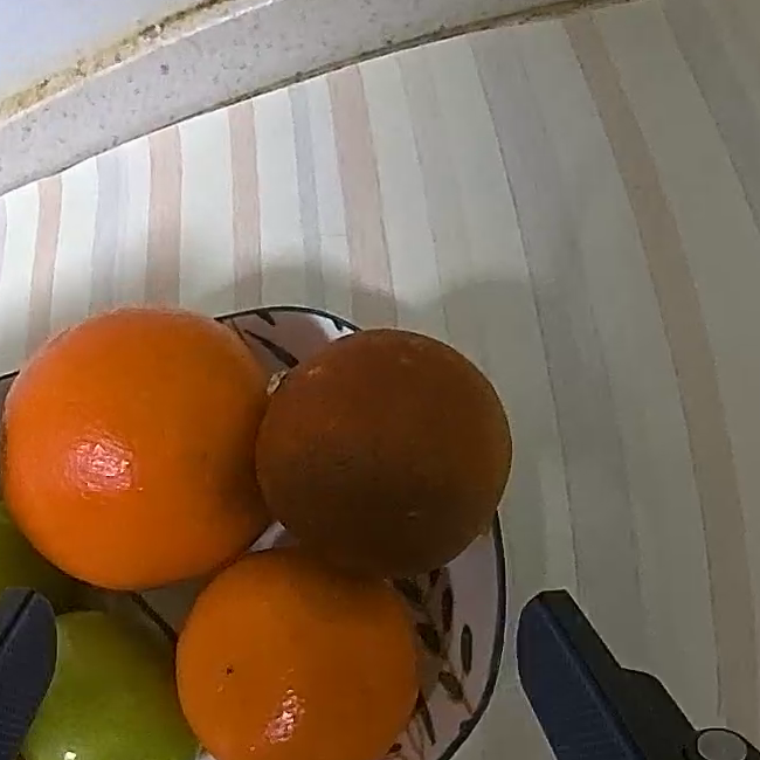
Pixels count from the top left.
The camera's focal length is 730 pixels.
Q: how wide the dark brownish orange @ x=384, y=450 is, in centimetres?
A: approx. 5.4 cm
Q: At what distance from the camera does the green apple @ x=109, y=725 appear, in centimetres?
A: approx. 17.0 cm
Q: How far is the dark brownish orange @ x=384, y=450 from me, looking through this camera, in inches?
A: approx. 5.5 in
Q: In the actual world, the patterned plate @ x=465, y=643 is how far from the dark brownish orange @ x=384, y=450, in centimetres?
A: approx. 6.4 cm
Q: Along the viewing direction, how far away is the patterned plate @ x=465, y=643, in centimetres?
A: approx. 17.0 cm
